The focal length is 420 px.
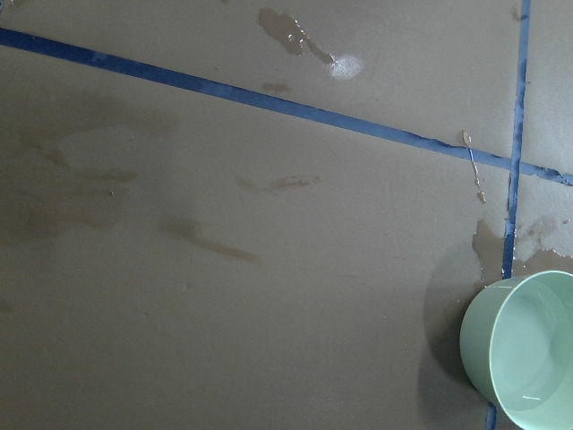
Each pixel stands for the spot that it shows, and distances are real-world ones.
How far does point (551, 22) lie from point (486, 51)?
0.280ft

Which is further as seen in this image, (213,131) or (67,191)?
(213,131)

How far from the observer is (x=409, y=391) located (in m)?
0.31

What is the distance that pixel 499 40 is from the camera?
35.8 centimetres

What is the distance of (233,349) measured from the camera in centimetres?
27.5

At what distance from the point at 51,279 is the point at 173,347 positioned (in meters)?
0.08

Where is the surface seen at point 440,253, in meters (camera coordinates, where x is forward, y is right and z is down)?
(0.328, 0.121, 0.028)

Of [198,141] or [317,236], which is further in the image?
[317,236]

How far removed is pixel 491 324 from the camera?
290mm

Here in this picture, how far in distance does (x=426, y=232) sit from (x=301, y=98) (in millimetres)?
141

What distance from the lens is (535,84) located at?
36.9 centimetres

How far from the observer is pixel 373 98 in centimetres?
31.6

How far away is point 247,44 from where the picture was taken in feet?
0.94

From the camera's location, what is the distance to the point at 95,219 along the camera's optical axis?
0.25 meters

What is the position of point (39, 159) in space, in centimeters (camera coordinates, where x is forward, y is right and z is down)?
(24.5, -14.5, -3.4)

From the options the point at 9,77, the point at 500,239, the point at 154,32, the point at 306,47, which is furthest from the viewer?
the point at 500,239

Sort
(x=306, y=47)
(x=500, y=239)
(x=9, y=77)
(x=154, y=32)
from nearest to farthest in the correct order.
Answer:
1. (x=9, y=77)
2. (x=154, y=32)
3. (x=306, y=47)
4. (x=500, y=239)

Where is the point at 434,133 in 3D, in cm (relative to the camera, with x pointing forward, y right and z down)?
(33.2, 11.8, -6.6)

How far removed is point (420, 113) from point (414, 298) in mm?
145

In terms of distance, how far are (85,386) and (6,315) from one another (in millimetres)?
61

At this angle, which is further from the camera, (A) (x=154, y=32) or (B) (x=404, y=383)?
(B) (x=404, y=383)

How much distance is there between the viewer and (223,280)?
0.28m
